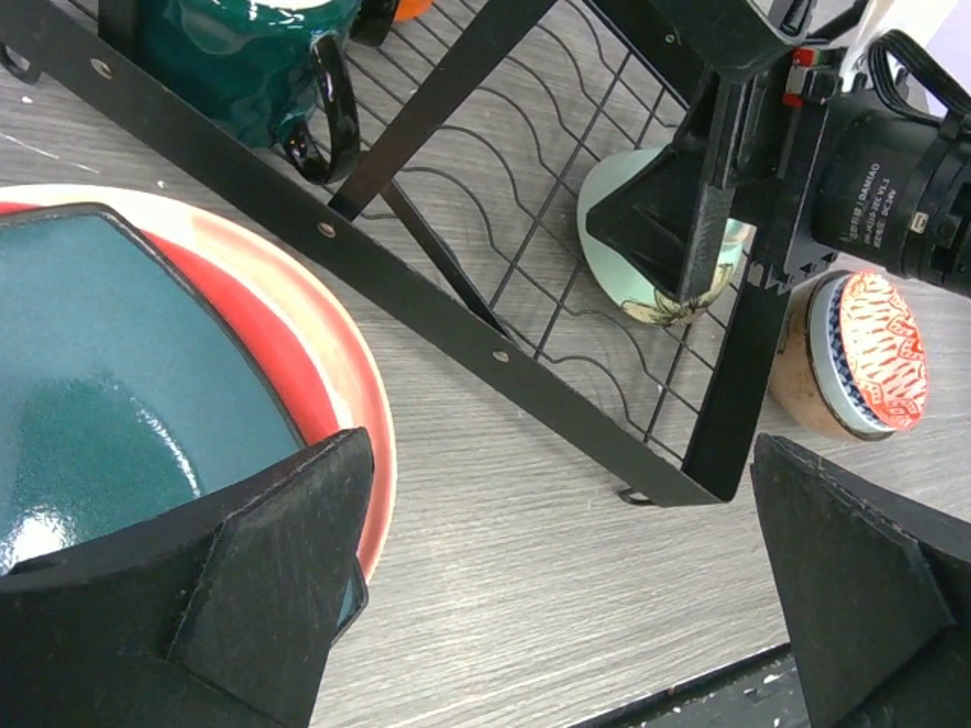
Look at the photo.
required lateral move for the green mug	left
axial distance tip to the green mug	160 mm
